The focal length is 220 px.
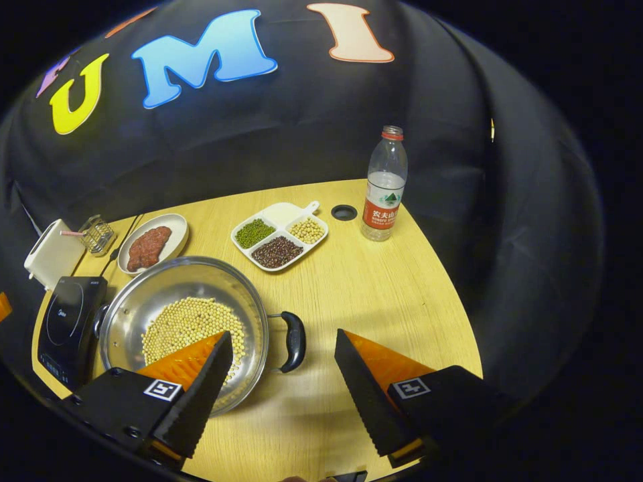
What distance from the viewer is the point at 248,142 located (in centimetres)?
48.2

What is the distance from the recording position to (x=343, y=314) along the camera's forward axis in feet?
0.959

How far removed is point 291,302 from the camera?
1.021 feet

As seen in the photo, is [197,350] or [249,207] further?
[249,207]

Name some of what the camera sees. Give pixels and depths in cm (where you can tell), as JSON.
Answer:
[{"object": "cooktop", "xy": [67, 320]}, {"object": "water bottle", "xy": [383, 188]}, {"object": "pot", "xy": [141, 301], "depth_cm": 25.7}]

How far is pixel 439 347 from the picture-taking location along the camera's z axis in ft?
0.777

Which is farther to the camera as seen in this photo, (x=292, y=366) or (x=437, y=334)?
(x=437, y=334)

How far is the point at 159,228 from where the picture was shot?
0.429m

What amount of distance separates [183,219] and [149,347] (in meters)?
0.355

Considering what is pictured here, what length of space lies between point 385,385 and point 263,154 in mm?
579

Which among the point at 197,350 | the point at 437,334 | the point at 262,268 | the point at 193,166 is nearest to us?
the point at 197,350

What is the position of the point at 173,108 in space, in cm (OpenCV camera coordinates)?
(-35.5, -40.2, 35.3)

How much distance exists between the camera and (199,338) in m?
0.258

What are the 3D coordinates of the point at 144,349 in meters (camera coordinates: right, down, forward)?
(-0.276, 0.202, 0.216)

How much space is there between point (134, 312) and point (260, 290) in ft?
0.772

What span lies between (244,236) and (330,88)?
46.3 cm

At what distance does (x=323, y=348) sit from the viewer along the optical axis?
0.252 metres

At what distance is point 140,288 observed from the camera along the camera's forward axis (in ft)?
0.846
